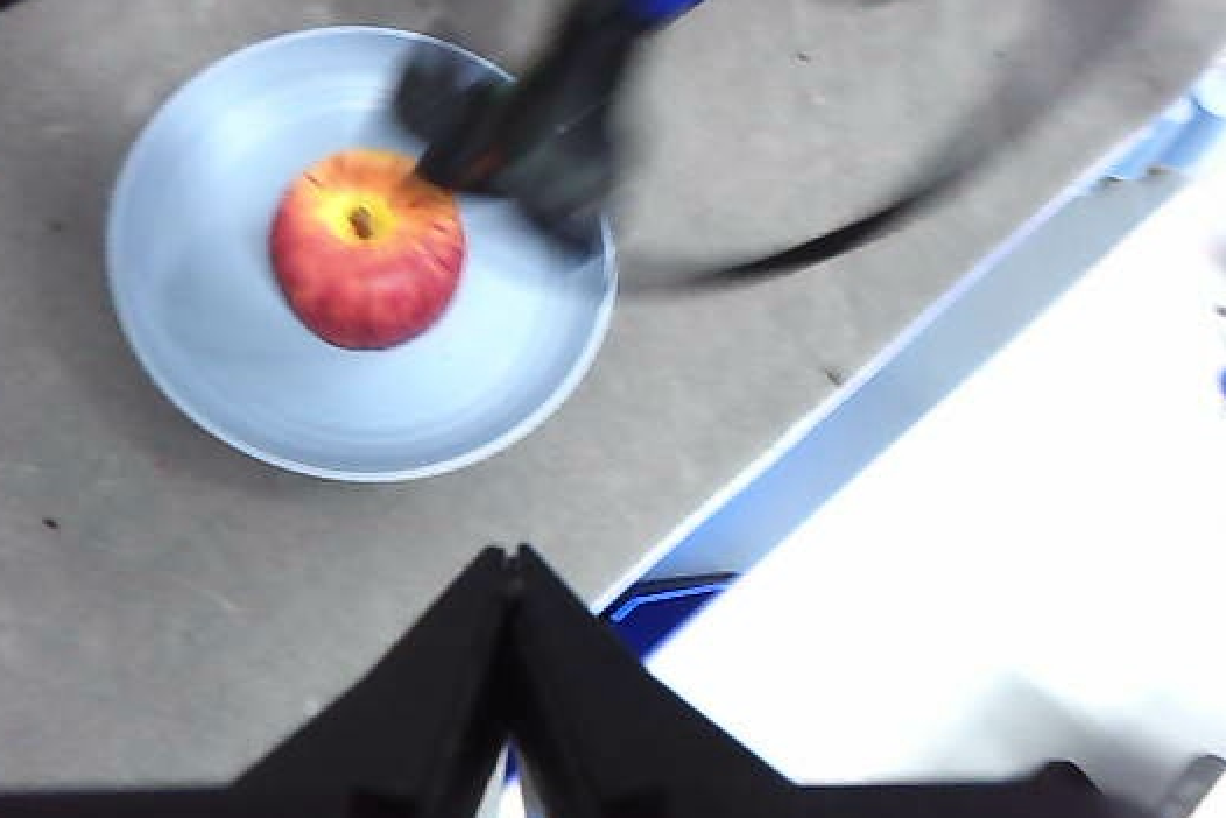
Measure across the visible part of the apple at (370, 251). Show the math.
Actual size ≈ 7.5 cm
Edges: (298, 179), (436, 317)
Size in the image = √((436 − 298)² + (317 − 179)²) = 195 px
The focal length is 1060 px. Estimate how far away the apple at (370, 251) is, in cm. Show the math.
Depth = focal length × actual size / size in the image = 1060 × 7.5 / 195 = 40.8 cm
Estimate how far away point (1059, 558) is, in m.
0.443
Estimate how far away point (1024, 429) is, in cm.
46.0
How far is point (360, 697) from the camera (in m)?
0.092
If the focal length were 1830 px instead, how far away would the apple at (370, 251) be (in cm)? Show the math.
Depth = focal length × actual size / size in the image = 1830 × 7.5 / 195 = 70.4 cm
